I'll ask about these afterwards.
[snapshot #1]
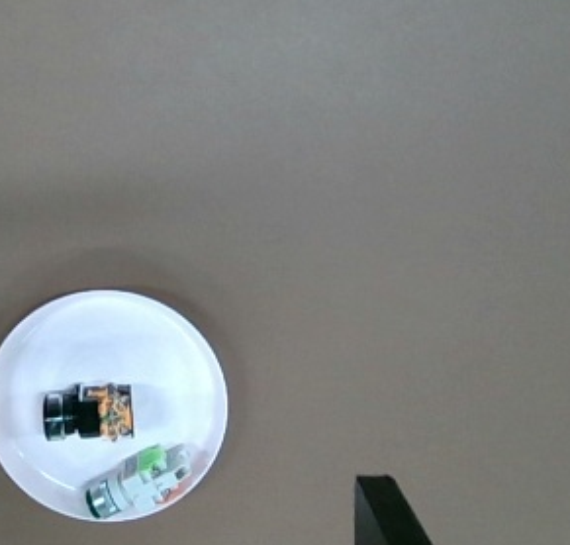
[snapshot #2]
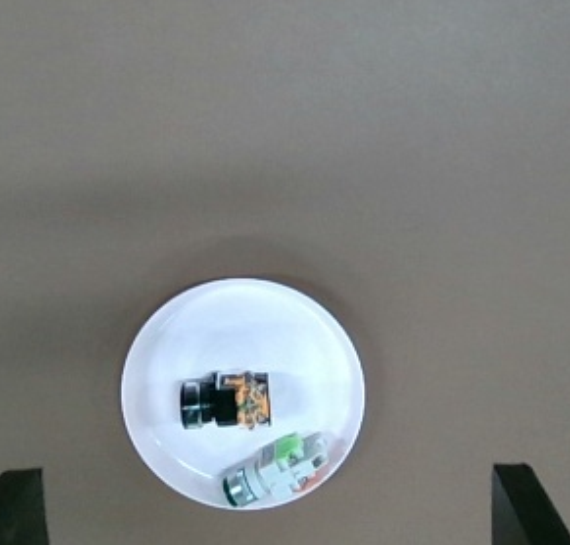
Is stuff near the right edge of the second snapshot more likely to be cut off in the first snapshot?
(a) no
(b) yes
a
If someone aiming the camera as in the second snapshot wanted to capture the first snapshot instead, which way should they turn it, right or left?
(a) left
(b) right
b
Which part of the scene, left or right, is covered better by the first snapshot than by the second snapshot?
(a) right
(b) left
a
